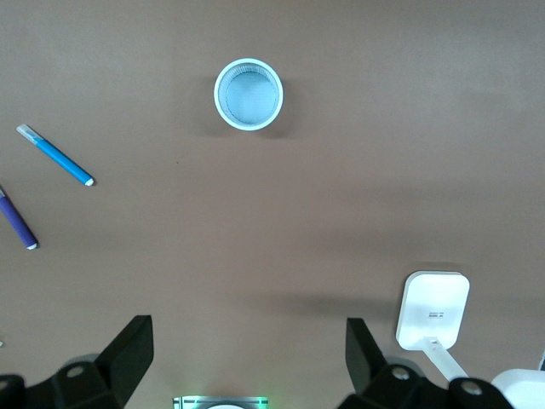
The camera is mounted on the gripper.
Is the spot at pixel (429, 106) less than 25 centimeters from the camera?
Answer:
no
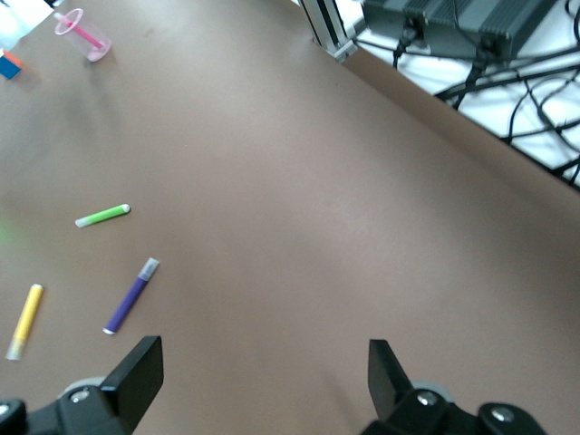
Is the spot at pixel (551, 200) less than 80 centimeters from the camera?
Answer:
yes
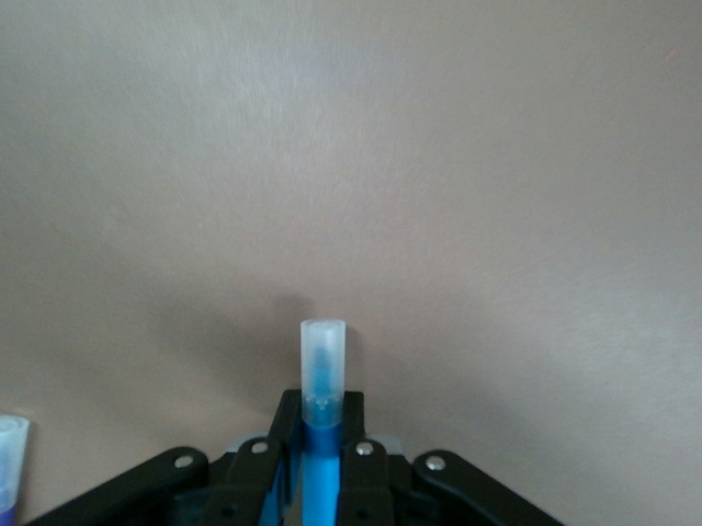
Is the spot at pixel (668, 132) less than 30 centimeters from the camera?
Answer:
yes
